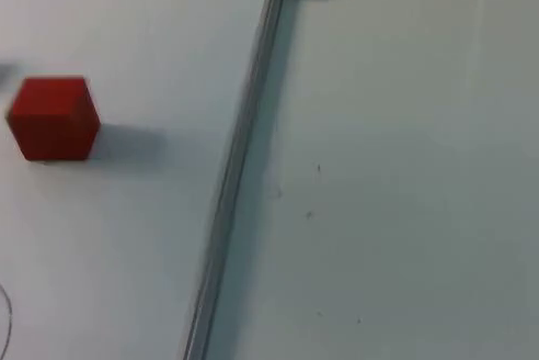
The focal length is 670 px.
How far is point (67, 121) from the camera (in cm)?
52.0
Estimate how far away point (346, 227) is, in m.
0.504
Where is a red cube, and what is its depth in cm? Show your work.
Location: (54, 120)
Opposite edges: (53, 76), (53, 160)
Apparent span = 160 − 76 = 84 px
True span ≈ 6.7 cm
Distance from the camera = focal length × true span / apparent span = 670 × 6.7 / 84 = 53.4 cm
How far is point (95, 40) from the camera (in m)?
0.667
